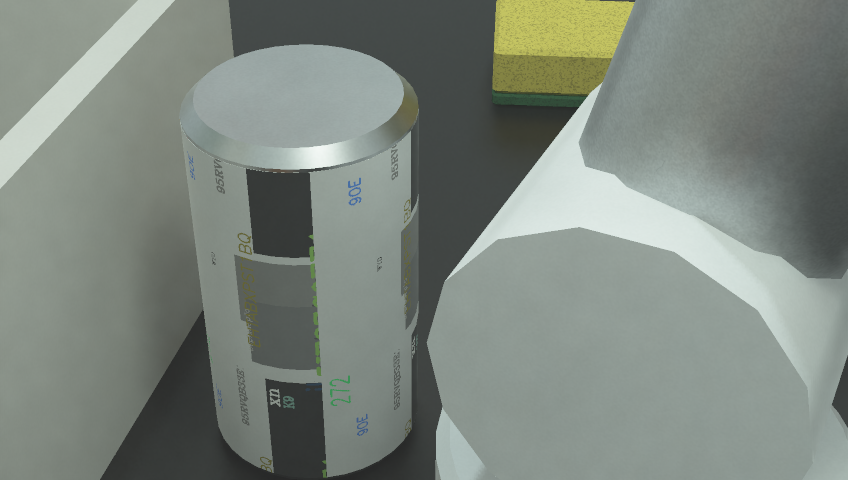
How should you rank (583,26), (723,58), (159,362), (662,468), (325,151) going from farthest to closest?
(583,26), (159,362), (325,151), (662,468), (723,58)

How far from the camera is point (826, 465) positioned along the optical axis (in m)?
0.354

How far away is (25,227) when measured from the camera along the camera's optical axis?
32.7cm

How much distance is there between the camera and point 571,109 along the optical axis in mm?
585

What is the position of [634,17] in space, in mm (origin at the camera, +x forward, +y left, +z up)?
(282, -47, 50)

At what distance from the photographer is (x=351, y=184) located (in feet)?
1.085

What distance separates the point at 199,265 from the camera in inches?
14.48

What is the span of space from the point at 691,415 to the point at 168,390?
0.207m

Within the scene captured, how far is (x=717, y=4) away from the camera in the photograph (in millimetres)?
249

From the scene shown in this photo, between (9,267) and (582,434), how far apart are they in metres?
0.150

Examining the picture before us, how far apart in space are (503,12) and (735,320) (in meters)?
0.361

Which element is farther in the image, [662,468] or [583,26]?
[583,26]

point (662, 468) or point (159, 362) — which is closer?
point (662, 468)

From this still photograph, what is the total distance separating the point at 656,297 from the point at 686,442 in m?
0.040

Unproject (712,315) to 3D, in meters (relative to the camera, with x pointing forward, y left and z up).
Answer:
(0.266, -0.061, -0.016)

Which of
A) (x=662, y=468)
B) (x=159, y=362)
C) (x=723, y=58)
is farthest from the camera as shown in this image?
(x=159, y=362)

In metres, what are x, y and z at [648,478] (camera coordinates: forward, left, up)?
(0.300, -0.053, -0.057)

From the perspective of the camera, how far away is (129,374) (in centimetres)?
40.7

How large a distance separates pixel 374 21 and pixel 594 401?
0.399m

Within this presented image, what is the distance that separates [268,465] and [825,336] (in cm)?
18.3

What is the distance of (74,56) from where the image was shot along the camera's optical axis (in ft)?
1.513

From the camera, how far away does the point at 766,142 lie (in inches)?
10.10
